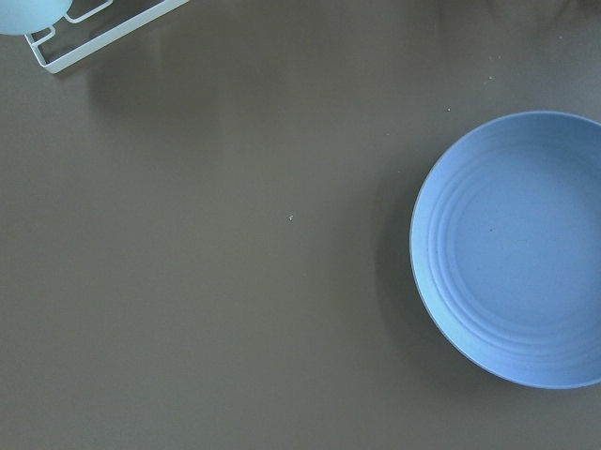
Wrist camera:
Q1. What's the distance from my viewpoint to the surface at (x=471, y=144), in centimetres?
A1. 36.9 cm.

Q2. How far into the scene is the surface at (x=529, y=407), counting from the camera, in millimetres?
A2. 365 mm.

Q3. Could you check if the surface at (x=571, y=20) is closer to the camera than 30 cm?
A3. No.

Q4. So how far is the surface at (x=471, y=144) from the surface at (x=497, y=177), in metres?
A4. 0.039 m.

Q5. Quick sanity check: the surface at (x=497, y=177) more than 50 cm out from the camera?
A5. No.

